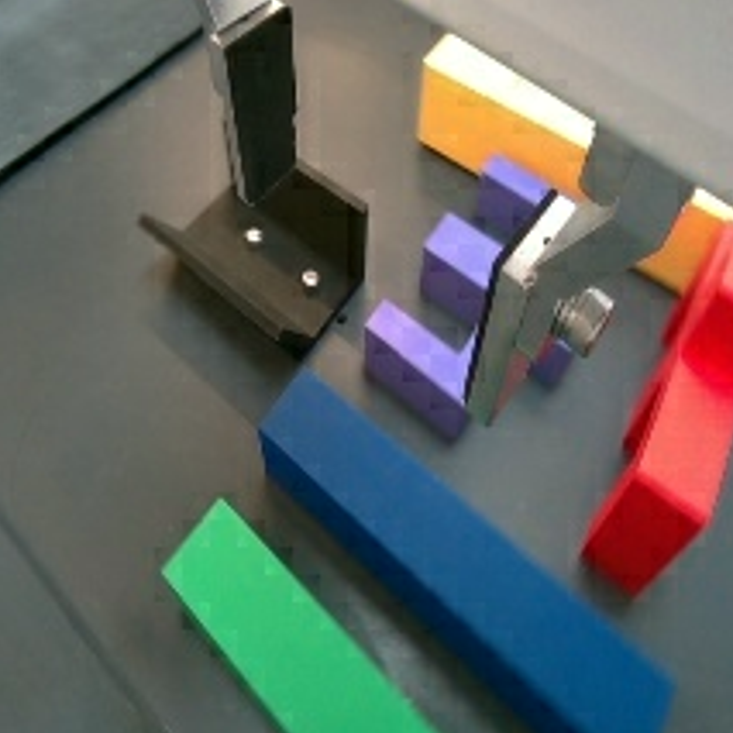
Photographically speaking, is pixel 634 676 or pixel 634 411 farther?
pixel 634 411

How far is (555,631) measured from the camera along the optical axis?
231 mm

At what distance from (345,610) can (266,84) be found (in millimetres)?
191

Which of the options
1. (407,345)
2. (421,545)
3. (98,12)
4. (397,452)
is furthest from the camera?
(98,12)

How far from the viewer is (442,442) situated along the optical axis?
314mm

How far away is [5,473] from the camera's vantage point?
0.955ft

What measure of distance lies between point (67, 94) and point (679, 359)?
18.01 inches

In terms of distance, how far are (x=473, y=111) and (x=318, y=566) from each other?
0.872 feet

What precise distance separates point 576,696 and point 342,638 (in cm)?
9.7

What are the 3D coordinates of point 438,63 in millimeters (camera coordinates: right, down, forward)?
(52, -165, 396)

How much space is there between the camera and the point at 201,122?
444mm

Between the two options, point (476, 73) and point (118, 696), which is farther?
point (476, 73)

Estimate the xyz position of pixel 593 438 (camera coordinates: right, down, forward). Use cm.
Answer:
(13.3, 3.2, 32.1)

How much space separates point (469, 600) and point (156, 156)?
1.140ft

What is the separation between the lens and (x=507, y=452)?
314 mm

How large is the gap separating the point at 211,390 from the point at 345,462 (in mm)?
106

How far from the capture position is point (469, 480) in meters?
0.304

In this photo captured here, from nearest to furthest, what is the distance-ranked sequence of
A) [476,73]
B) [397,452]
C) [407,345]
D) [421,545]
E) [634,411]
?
[421,545] < [397,452] < [407,345] < [634,411] < [476,73]

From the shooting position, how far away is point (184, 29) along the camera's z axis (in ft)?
1.609

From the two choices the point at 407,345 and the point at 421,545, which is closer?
the point at 421,545

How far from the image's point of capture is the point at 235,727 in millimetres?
240

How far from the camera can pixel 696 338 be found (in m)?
0.258

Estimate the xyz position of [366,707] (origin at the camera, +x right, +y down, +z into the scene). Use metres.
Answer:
(0.000, 0.103, 0.213)
